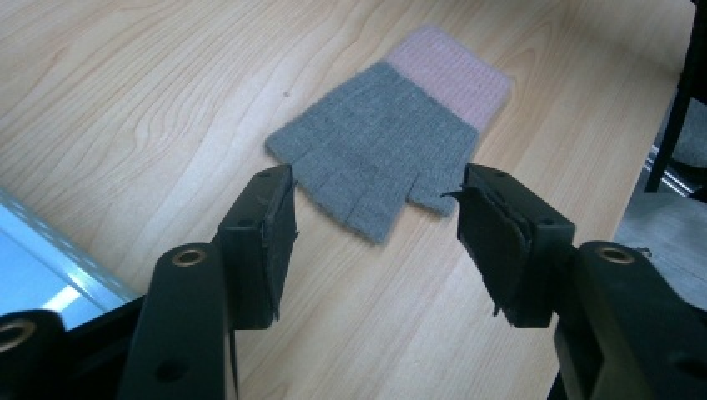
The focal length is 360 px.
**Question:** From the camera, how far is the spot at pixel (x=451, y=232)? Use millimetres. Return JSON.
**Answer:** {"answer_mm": 226}

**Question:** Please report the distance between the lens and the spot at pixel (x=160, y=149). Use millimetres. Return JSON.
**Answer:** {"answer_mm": 212}

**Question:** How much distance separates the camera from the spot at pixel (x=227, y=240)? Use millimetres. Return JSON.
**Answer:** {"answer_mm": 78}

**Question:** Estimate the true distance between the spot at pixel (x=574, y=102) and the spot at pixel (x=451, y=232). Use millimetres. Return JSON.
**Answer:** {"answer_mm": 156}

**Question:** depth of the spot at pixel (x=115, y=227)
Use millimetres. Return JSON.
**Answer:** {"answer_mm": 193}

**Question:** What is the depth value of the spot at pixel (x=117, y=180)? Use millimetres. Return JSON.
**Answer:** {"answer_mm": 201}

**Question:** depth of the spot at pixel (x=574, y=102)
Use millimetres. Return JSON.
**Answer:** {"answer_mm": 279}

